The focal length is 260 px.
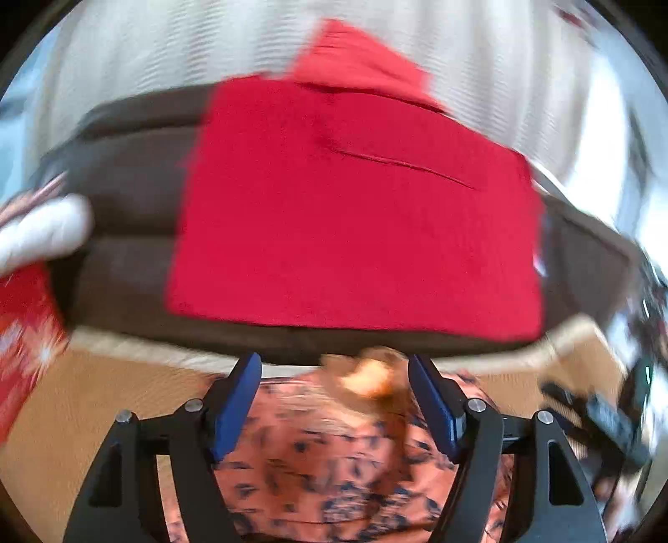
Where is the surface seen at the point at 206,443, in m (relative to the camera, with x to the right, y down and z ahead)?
(-0.038, 0.047, 0.060)

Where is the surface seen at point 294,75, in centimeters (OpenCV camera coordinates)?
(-8.0, -44.6, 40.4)

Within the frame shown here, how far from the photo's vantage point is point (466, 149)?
47.0 cm

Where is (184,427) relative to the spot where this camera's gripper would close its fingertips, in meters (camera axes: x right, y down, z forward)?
(-0.045, 0.009, -0.071)

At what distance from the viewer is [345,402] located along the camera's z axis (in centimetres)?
30.5

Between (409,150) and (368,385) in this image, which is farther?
(409,150)

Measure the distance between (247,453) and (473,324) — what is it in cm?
45.9

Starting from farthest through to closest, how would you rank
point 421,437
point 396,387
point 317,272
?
1. point 317,272
2. point 396,387
3. point 421,437

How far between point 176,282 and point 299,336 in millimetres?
219

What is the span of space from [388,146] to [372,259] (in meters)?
0.23

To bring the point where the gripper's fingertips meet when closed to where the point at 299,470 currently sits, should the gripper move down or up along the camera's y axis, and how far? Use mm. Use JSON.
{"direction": "down", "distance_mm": 157}

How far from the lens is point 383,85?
43.4 cm

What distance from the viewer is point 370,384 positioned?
330 millimetres

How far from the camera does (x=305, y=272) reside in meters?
0.40

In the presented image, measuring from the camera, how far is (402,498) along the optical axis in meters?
0.19

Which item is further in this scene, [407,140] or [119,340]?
[407,140]

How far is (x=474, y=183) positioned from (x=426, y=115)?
7.38 inches

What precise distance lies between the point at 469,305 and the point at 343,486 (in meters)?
0.41

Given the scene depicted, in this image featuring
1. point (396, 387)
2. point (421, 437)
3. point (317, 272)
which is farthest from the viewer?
point (317, 272)

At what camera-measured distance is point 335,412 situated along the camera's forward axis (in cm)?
29.0

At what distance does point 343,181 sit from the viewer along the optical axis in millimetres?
417

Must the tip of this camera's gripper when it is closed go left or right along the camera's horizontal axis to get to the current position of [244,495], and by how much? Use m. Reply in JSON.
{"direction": "left", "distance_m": 0.085}

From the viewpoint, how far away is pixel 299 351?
40.2 cm

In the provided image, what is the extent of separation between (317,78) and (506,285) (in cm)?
61.6

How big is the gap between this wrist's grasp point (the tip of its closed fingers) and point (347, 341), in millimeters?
292

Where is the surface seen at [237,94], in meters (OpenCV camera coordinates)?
(-0.191, -0.384, 0.383)
